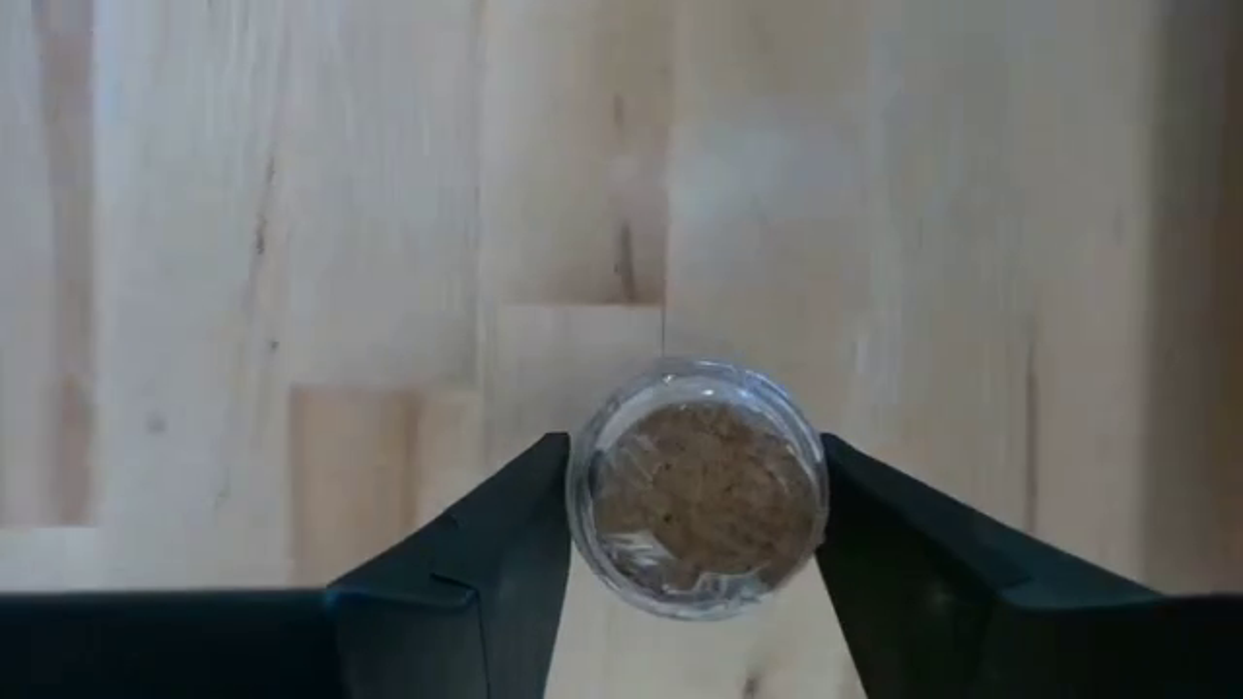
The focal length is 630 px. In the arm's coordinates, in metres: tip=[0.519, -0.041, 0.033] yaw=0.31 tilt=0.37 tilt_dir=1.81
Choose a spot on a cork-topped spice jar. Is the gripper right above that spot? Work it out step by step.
Cork-topped spice jar: pixel (696, 482)
Where the gripper would land: (693, 458)
Offset right in the picture ≈ -0.003 m
Offset up in the picture ≈ 0.001 m
Picture right, in the arm's axes = (cos(yaw), sin(yaw)) = (cos(0.31), sin(0.31)) = (0.952, 0.305)
Picture up, in the arm's axes = (-sin(yaw), cos(yaw)) = (-0.305, 0.952)
Move = offset right × picture right + offset up × picture up = -0.003 × (0.952, 0.305) + 0.001 × (-0.305, 0.952) = (-0.003, 0.000) m
Goal = tip + move = (0.519, -0.041) + (-0.003, 0.000) = (0.516, -0.041) m
Length of the move = √((-0.003)² + 0.000²) = 0.003 m
Lined up (within 0.02 m)? 0.003 < 0.02, so yes
